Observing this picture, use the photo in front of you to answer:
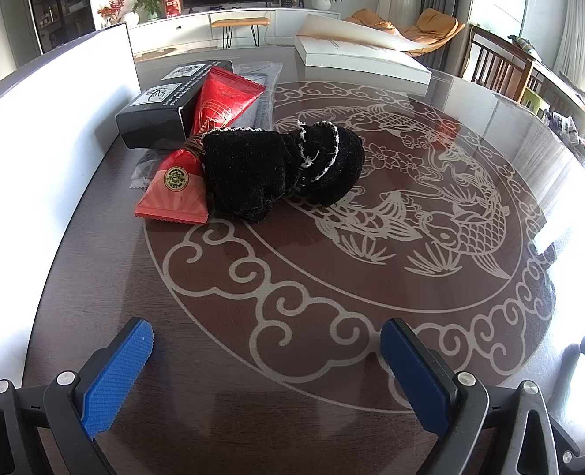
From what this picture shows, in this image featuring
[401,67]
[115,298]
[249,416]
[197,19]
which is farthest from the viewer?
[197,19]

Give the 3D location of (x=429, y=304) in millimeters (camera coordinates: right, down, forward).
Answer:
(72, 34, 125)

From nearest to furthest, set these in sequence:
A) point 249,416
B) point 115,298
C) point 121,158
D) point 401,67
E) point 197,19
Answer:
point 249,416 < point 115,298 < point 121,158 < point 401,67 < point 197,19

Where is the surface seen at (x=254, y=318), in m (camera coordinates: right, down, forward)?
(-0.016, 0.036, 0.115)

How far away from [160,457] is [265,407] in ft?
0.17

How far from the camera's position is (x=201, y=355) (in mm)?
102

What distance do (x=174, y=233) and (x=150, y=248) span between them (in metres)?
0.02

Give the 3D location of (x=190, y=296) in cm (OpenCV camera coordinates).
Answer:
(-4.7, 2.7, 11.8)

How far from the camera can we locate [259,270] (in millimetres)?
130

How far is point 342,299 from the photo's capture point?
0.12 metres

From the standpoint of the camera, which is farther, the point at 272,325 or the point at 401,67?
the point at 401,67

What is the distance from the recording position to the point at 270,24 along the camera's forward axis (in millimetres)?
1921

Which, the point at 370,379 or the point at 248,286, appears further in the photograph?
the point at 248,286

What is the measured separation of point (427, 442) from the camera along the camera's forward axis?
0.273ft

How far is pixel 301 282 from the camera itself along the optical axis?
0.420ft

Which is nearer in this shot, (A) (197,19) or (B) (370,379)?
(B) (370,379)

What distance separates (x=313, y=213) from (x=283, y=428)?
0.367ft

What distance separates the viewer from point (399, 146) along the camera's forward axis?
8.25 inches

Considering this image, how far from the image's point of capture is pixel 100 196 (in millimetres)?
152

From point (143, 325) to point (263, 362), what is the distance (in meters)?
0.05

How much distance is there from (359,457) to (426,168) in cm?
20.0

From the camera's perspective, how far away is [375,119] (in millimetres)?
234

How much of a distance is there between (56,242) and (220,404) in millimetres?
139
